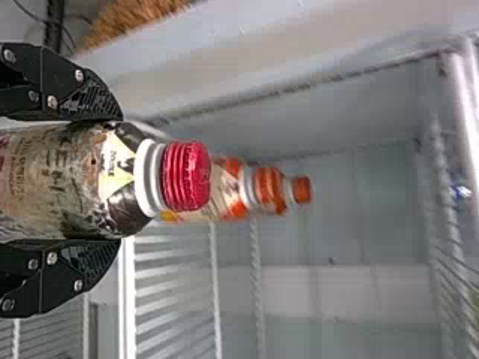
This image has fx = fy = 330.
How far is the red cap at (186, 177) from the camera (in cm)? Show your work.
Actual size ~ 2.9 cm
Opposite edges: (186, 142), (186, 210)
Apparent size = 210 - 142 = 68 px
Distance = focal length * actual size / apparent size = 330 * 2.9 / 68 = 14.1 cm
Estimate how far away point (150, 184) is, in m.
0.134
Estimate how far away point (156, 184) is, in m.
0.134
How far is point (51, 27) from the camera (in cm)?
117.0
